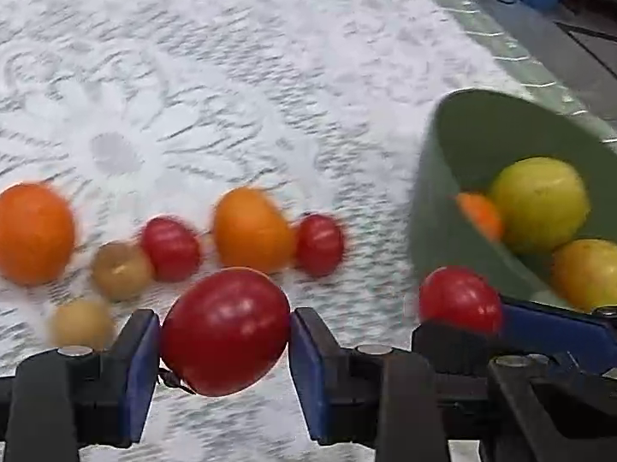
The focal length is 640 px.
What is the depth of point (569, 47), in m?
2.153
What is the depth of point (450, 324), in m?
0.170
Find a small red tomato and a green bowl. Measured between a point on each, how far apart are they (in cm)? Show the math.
Small red tomato: pixel (320, 244), depth ≈ 32.3 cm
Green bowl: pixel (482, 132), depth ≈ 38.2 cm
Gap across the image ≈ 12.9 cm
Depth gap = 38.2 − 32.3 = 5.9 cm
Total distance = √(gap across the image² + depth gap²) = √(12.9² + 5.9²) = 14.2 cm
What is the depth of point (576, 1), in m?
2.529
